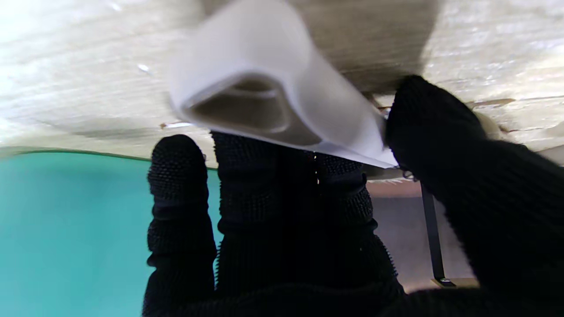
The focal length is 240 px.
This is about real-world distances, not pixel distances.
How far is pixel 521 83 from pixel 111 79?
0.412 ft

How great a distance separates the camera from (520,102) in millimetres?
95

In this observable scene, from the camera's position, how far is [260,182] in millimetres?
83

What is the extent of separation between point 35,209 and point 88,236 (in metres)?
0.03

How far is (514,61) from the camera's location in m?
0.07

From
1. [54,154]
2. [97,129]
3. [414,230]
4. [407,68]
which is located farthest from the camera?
[414,230]

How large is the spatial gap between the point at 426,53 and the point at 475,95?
0.134 ft

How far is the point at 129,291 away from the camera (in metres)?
0.14

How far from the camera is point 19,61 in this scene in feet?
0.18

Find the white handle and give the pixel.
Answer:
(265,101)

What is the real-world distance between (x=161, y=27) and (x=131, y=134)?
3.13 inches

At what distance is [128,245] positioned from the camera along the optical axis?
14.8cm

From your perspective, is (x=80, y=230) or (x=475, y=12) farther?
(x=80, y=230)

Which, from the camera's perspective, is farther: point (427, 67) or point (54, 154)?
point (54, 154)

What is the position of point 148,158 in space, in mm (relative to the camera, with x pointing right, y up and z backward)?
(-94, -2, -161)

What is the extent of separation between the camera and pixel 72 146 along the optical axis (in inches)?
4.82

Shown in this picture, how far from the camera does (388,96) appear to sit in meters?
0.09

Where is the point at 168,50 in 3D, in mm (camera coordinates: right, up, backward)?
(-27, 24, -54)
